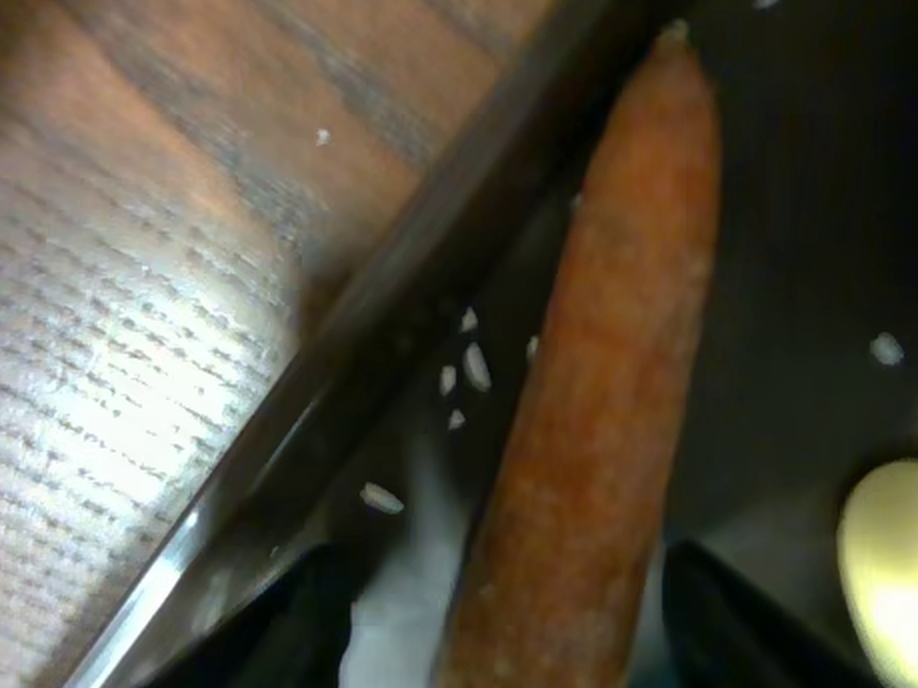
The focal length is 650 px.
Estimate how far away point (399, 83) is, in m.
0.082
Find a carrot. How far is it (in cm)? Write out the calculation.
Location: (537, 647)
Endpoints: (534, 364), (683, 402)
Size in the image = √((683 − 534)² + (402 − 364)²) = 154 px
Real size ≈ 1.8 cm
Distance = focal length × real size / size in the image = 650 × 1.8 / 154 = 7.6 cm
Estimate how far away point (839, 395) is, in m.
0.100
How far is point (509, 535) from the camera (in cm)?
7.7
